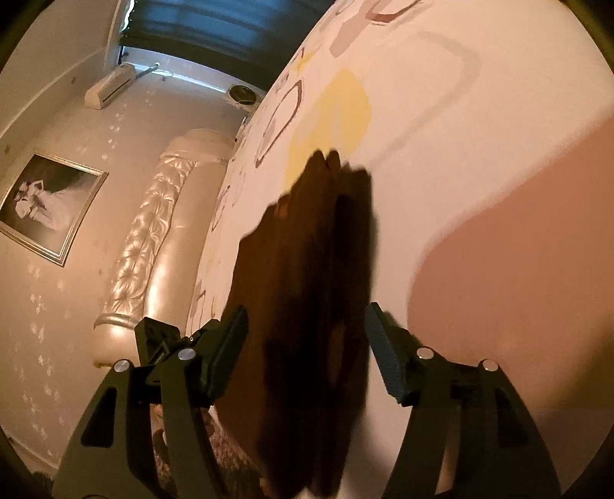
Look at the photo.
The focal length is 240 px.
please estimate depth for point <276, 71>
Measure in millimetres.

2259 millimetres or so.

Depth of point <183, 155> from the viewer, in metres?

It's roughly 1.528 metres from the lens.

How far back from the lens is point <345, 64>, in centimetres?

The camera is 25.9 centimetres from point <345, 64>.

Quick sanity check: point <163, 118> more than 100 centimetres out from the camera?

yep

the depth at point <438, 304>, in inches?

Its depth is about 3.4 inches.

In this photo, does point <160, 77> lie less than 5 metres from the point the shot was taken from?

yep

